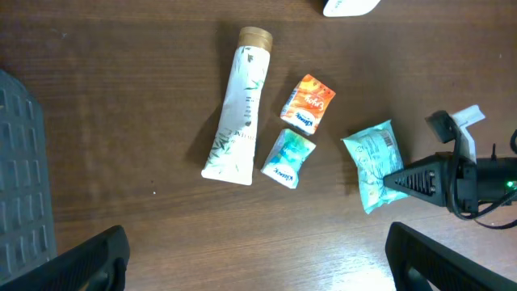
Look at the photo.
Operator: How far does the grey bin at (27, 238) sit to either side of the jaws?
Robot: 234 mm to the left
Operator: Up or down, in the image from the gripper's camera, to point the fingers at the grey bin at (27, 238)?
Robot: down
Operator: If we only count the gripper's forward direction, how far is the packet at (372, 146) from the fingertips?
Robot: 280 mm
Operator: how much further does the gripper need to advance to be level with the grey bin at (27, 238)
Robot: 123 mm
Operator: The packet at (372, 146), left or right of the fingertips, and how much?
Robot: 170 mm to the right
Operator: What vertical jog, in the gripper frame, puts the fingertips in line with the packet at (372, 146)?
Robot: 100 mm down
